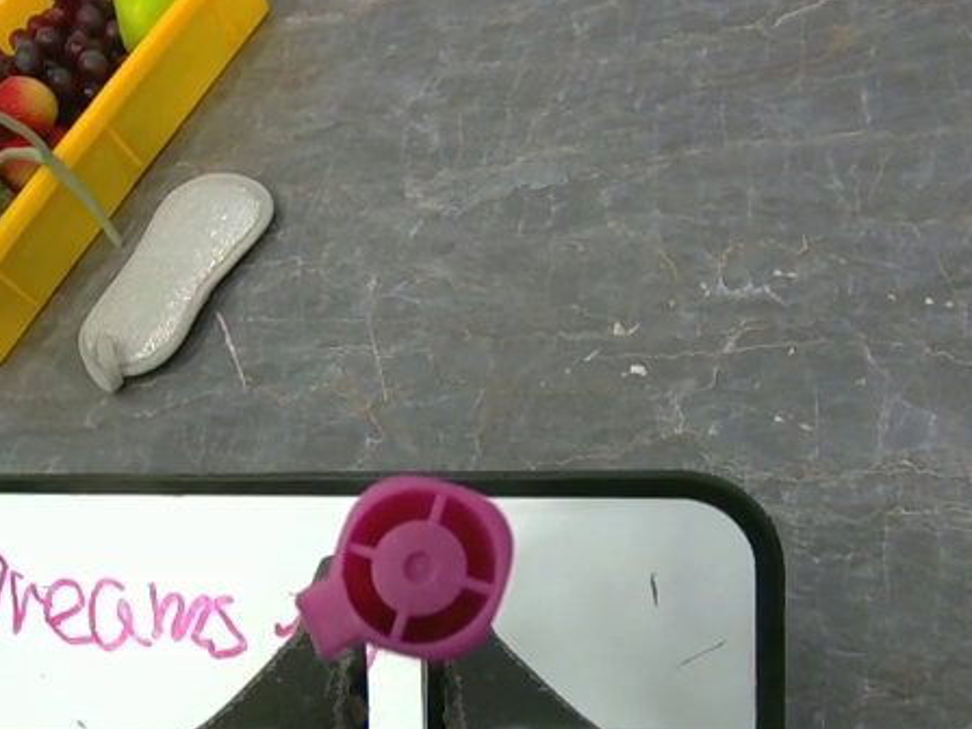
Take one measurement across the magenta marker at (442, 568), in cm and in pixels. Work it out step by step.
True size ≈ 1.8 cm
Opposite edges: (332, 564), (507, 571)
Size in the image = √((507 - 332)² + (571 - 564)²) = 175 px
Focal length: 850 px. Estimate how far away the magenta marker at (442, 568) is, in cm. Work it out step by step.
Distance = focal length × true size / size in the image = 850 × 1.8 / 175 = 8.7 cm
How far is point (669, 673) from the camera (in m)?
0.189
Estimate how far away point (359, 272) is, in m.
0.473
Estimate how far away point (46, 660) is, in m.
0.270
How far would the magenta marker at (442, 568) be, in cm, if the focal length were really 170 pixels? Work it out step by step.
Distance = focal length × true size / size in the image = 170 × 1.8 / 175 = 1.7 cm
